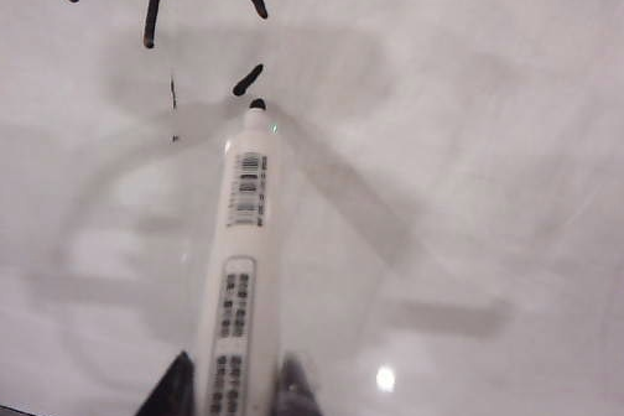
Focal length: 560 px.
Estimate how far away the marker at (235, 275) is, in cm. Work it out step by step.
True size ~ 1.3 cm
Edges: (207, 275), (278, 276)
Size in pixels = sqrt((278 - 207)**2 + (276 - 275)**2) = 71 px
Depth = focal length * true size / size in pixels = 560 * 1.3 / 71 = 10.3 cm
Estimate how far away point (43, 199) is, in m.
0.201
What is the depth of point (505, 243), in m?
0.188
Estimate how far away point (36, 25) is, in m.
0.162
